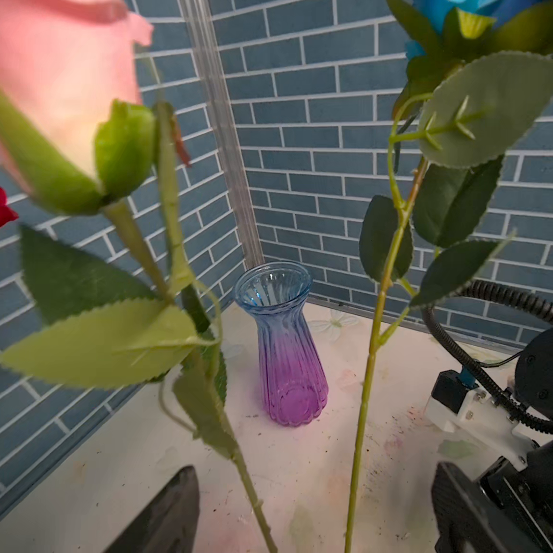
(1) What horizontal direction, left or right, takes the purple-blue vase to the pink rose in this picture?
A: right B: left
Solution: B
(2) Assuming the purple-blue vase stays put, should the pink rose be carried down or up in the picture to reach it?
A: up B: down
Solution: B
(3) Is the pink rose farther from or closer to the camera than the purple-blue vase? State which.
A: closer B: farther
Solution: A
